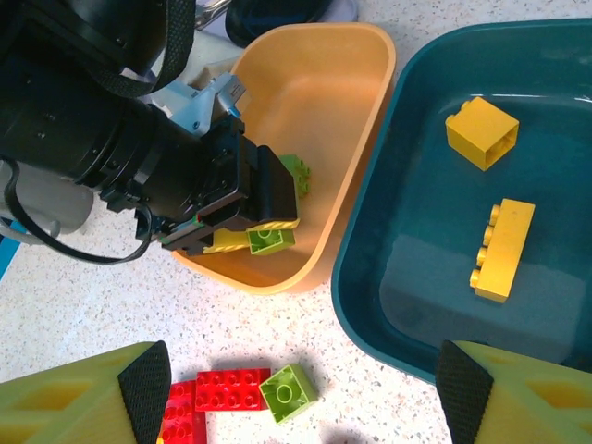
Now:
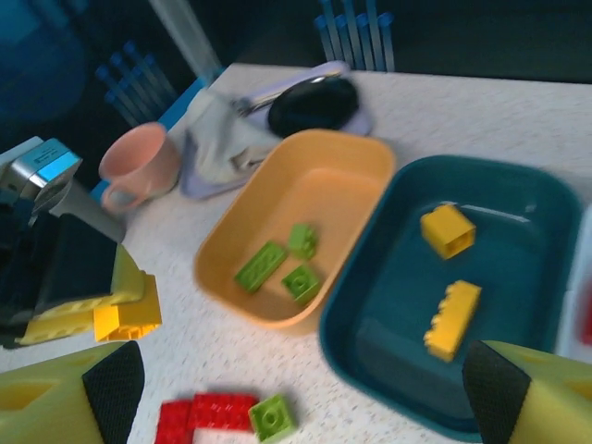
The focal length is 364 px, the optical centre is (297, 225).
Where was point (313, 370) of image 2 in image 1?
[327, 329]
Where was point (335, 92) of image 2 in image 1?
out of view
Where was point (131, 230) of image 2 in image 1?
hidden
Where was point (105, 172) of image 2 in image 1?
hidden
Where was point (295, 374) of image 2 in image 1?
[307, 335]
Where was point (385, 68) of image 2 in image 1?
out of view
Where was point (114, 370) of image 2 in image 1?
on the gripper
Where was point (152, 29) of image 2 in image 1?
out of view
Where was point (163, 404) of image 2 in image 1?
hidden
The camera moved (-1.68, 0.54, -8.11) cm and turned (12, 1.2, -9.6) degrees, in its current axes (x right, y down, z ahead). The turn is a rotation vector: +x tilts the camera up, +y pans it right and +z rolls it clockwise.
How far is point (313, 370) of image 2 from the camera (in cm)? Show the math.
In image 1: (327, 329)
Lens distortion: small
Corrected for the turn = (327, 329) rotated by (-12, -1.2, 9.6) degrees = (296, 421)
Disparity in y = 421 - 370 = 51 px
Pixels from centre = 421 - 225 = 196 px
Depth = (focal length * move down - pixels from centre * move ahead) / disparity = (364 * 0.54 - 196 * (-8.11)) / 51 = (196.56 - (-1589.56)) / 51 = 1786.12 / 51 = 35.0 cm
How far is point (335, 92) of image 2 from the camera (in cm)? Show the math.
In image 1: out of view, so can't triangulate
Depth by eye ≈ 56.6 cm
